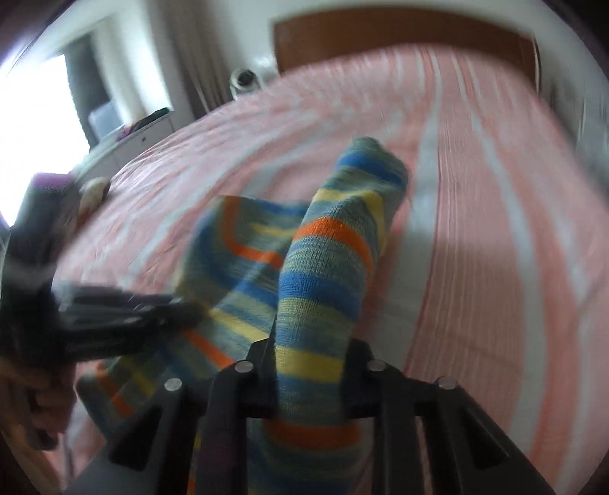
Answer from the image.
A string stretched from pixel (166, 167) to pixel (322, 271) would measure 53.2 centimeters.
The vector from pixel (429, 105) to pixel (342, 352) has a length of 72.7 centimeters.
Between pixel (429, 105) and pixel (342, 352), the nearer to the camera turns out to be pixel (342, 352).
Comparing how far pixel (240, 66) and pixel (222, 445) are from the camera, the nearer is pixel (222, 445).
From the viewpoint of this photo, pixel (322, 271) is 8.3 centimeters away.
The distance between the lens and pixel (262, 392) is 7.0 centimeters.
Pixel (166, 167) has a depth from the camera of 43.9 centimeters.
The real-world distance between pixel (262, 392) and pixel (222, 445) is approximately 2.8 centimeters.
